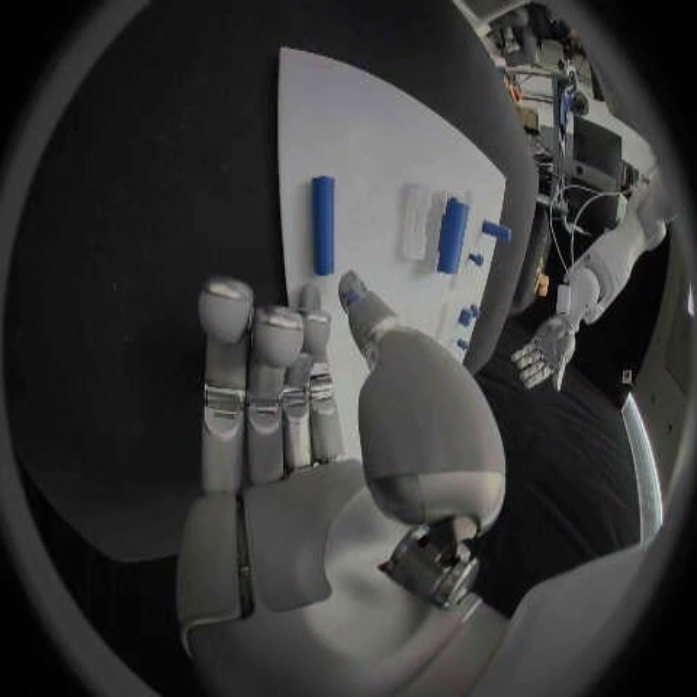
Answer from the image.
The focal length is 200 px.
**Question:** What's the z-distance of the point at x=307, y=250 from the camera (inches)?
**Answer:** Roughly 5 in.

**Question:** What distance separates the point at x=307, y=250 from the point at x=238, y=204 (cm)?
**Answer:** Roughly 5 cm in a straight line.

